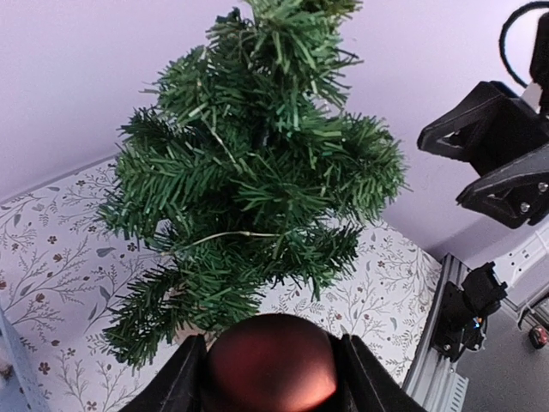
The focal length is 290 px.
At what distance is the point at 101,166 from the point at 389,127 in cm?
65.9

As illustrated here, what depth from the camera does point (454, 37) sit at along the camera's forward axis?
0.473 m

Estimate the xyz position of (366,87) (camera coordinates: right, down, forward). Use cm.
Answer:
(22.8, -27.5, 64.4)

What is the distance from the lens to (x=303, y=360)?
69mm

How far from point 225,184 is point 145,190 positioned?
4.8cm

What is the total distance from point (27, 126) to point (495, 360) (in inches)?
40.97

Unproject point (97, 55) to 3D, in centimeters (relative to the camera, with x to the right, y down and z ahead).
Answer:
(-32.0, -26.9, 42.5)

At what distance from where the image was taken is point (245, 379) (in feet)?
0.214

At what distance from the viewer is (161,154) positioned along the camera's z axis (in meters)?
0.168

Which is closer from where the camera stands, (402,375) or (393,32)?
(402,375)

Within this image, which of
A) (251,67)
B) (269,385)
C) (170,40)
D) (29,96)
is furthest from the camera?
(170,40)

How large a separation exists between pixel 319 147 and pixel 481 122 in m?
0.127

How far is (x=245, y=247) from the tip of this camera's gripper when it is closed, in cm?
9.2

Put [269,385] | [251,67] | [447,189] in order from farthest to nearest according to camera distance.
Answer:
[447,189]
[251,67]
[269,385]

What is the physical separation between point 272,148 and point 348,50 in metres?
0.606

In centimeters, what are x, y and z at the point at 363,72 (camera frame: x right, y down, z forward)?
(21.9, -31.1, 63.3)

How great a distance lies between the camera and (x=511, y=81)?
434mm

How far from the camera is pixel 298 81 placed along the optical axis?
129mm

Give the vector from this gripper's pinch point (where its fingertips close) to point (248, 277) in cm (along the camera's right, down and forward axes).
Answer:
(-1.5, -0.5, 8.2)

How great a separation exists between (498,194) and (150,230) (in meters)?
0.225

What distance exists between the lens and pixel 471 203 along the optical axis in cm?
13.8

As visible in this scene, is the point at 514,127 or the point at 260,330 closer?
the point at 260,330

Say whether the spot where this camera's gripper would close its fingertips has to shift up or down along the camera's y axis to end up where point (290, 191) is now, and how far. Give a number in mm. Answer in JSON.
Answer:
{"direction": "up", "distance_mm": 57}

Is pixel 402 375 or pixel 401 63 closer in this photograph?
pixel 402 375

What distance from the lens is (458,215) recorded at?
629mm

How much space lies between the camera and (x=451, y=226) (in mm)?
652

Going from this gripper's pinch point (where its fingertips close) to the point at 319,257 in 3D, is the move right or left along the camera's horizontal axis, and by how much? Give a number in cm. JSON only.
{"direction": "right", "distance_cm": 3.8}
